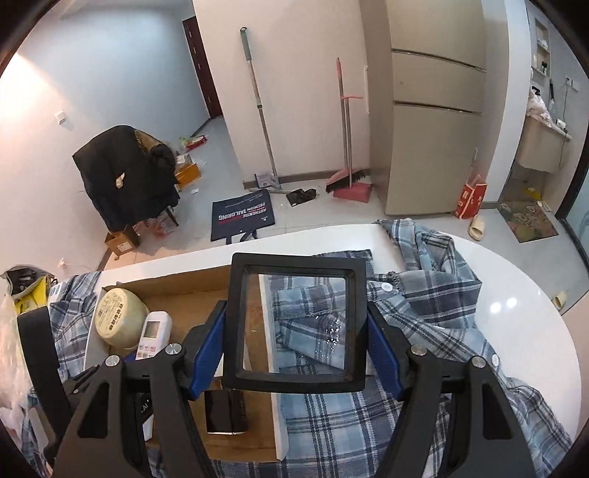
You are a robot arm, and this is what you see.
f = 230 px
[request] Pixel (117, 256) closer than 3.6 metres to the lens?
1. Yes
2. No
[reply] 1. Yes
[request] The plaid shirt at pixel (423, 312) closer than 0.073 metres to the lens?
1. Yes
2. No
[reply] 2. No
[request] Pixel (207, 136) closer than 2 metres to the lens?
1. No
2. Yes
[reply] 1. No
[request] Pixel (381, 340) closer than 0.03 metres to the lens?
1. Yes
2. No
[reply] 2. No
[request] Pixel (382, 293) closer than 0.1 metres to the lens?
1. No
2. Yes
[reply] 1. No
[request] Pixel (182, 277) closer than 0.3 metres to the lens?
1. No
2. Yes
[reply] 2. Yes
